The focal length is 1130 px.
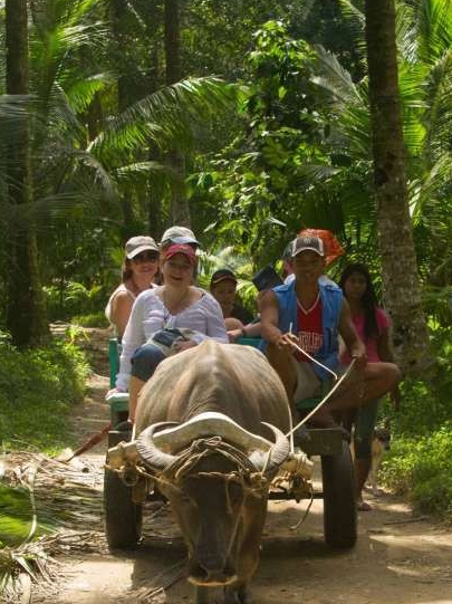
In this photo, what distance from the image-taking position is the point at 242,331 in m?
8.48

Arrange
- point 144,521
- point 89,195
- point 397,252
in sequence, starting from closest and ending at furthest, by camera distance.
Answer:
1. point 144,521
2. point 397,252
3. point 89,195

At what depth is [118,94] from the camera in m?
27.4

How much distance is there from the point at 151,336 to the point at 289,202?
7.22 metres

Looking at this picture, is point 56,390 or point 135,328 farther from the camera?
point 56,390

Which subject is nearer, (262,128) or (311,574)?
(311,574)

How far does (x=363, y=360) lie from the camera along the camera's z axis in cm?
754

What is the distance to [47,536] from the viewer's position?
7.29 meters

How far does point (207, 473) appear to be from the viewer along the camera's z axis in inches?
202

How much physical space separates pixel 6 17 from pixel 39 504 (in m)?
9.95

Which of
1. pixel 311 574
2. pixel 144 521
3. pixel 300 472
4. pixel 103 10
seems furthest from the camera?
pixel 103 10

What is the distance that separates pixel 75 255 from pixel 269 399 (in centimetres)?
1956

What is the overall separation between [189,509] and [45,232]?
1147 centimetres

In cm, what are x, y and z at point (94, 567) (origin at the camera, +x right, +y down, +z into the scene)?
(-81, 163, 687)

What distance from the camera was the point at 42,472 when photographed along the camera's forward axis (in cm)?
921

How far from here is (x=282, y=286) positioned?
25.3ft

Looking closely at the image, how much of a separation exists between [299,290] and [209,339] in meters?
1.32

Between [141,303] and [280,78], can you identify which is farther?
[280,78]

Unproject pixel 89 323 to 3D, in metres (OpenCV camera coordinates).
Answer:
(-3.00, 0.47, 24.91)

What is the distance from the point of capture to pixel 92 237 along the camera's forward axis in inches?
969

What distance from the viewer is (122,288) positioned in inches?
349

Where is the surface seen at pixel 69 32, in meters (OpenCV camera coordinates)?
(-2.46, -4.24, 18.01)

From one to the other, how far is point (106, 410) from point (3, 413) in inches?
132
